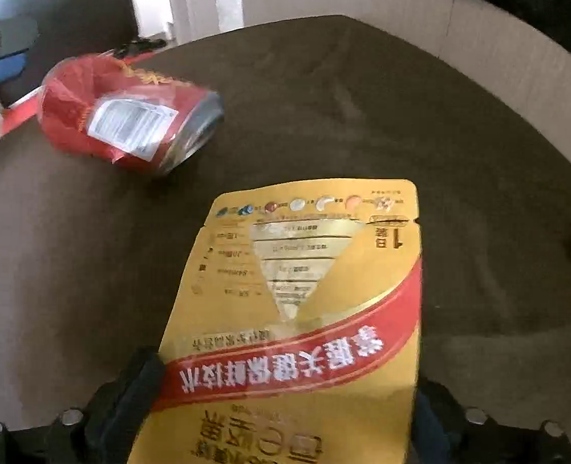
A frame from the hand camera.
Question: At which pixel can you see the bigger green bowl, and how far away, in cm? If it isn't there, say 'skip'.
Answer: skip

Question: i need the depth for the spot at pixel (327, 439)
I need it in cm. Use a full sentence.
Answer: By my estimate, the spot at pixel (327, 439) is 7.7 cm from the camera.

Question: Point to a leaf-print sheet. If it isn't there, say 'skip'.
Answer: skip

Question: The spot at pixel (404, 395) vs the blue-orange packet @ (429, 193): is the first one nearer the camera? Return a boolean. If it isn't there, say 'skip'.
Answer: skip

